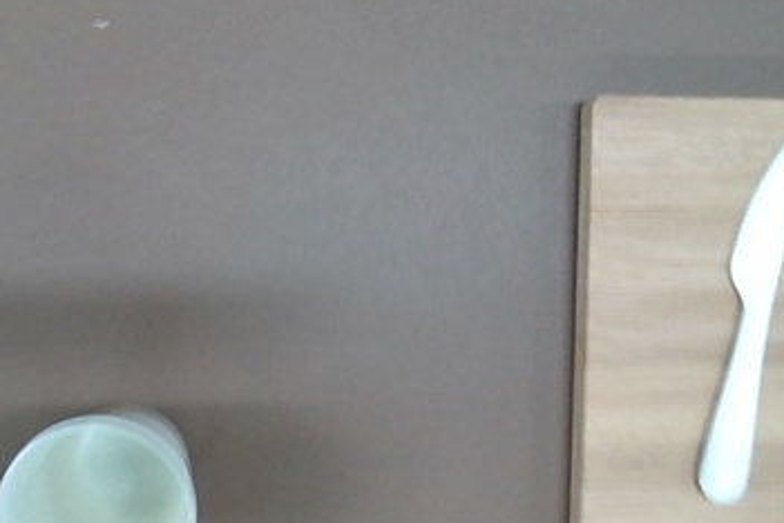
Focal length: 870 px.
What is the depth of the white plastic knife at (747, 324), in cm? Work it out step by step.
Real size ≈ 17.0 cm
Endpoints: (714, 502), (782, 146)
Apparent size = √((782 − 714)² + (502 − 146)²) = 362 px
Depth = focal length × real size ÷ apparent size = 870 × 17.0 ÷ 362 = 40.9 cm
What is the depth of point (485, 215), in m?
0.412
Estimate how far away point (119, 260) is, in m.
0.406
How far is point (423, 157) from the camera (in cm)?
40.9
